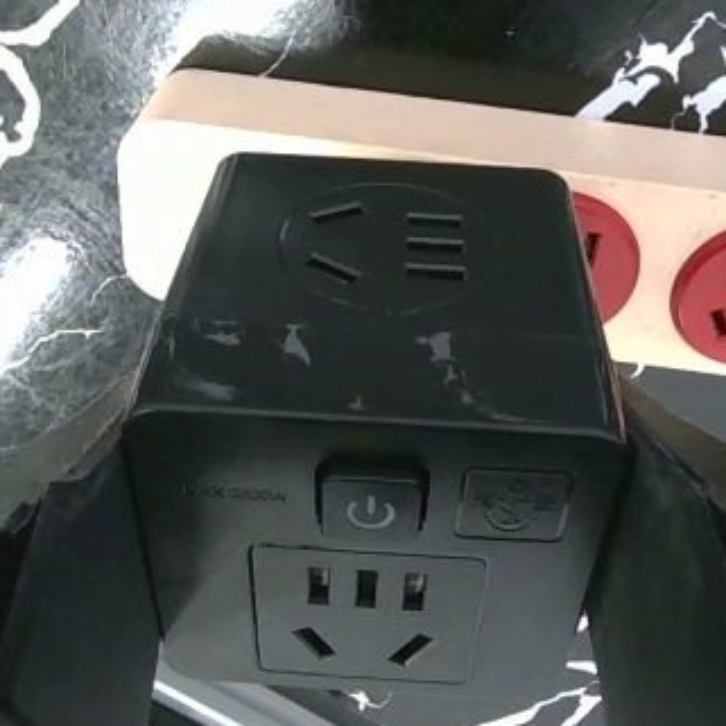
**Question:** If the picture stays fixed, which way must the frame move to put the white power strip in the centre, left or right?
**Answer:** Right.

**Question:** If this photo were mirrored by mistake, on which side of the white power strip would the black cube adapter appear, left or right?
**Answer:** Right.

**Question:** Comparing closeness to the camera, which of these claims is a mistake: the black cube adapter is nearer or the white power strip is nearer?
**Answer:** The white power strip is nearer.

